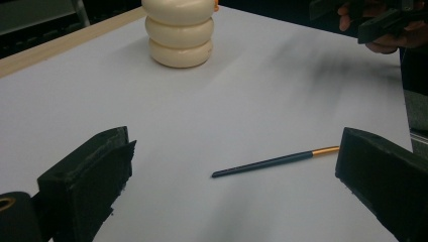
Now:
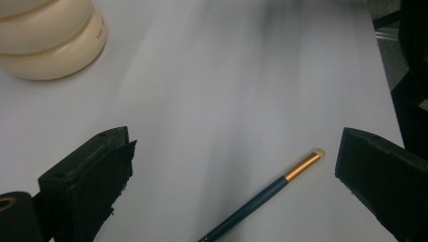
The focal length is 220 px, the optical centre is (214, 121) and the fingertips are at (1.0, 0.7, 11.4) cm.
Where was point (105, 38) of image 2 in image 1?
[210, 54]
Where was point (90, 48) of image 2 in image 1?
[201, 57]
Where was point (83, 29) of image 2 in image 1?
[202, 44]
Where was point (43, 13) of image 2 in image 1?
[192, 28]
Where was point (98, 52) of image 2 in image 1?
[204, 61]
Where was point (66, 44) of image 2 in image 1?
[190, 49]
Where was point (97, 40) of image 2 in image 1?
[207, 54]
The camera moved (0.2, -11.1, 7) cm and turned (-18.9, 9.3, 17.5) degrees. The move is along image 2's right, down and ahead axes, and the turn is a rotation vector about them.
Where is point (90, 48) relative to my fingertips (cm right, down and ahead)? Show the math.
Match in image 1: (201, 57)
Lens distortion: small
With the camera's turn undone = (201, 57) rotated by (18.9, -9.3, -17.5) degrees = (124, -21)
Disparity in y = -21 − 48 = -69 px
Pixels from centre = -21 − 121 = -142 px
Depth = (focal length × move down − pixels from centre × move ahead) ÷ disparity = (220 × (-11.1) − (-142) × 7) ÷ (-69) = (-2442 − (-994)) ÷ (-69) = -1448 ÷ (-69) = 21.0 cm
Right of the camera = (x − centre x) × depth ÷ focal length = (90 − 214) × 21.0 ÷ 220 = -11.8 cm
Down from the camera = (y − centre y) × depth ÷ focal length = (48 − 121) × 21.0 ÷ 220 = -7.0 cm
From the fingertips = (right, down, depth) − fingertips = (-11.8, -7.0, 21.0) − (1.0, 0.7, 11.4) = (-12.8, -7.7, 9.6) cm
If I closed now, would that point be between the fingertips? no
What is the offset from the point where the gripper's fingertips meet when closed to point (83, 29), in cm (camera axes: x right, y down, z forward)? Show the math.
Match in image 1: (202, 44)
Lens distortion: small
With the camera's turn undone = (202, 44) rotated by (18.9, -9.3, -17.5) degrees = (119, -40)
Disparity in y = -40 − 29 = -69 px
Pixels from centre = -40 − 121 = -161 px
Depth = (focal length × move down − pixels from centre × move ahead) ÷ disparity = (220 × (-11.1) − (-161) × 7) ÷ (-69) = (-2442 − (-1127)) ÷ (-69) = -1315 ÷ (-69) = 19.1 cm
Right of the camera = (x − centre x) × depth ÷ focal length = (83 − 214) × 19.1 ÷ 220 = -11.4 cm
Down from the camera = (y − centre y) × depth ÷ focal length = (29 − 121) × 19.1 ÷ 220 = -8.0 cm
From the fingertips = (right, down, depth) − fingertips = (-11.4, -8.0, 19.1) − (1.0, 0.7, 11.4) = (-12.4, -8.7, 7.7) cm
If I closed now, would that point be between the fingertips? no
